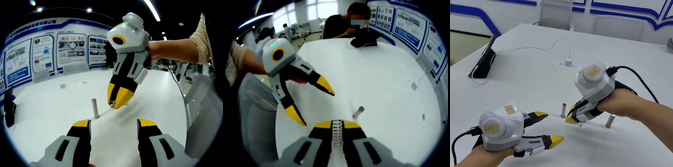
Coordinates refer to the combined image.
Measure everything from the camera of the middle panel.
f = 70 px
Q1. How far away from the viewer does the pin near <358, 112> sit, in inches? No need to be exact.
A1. 5 in.

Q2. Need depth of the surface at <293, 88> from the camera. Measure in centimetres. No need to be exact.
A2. 23 cm.

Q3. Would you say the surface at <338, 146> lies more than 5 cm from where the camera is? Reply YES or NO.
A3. YES.

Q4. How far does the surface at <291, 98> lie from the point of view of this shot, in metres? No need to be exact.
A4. 0.13 m.

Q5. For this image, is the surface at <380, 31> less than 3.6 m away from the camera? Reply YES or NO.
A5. YES.

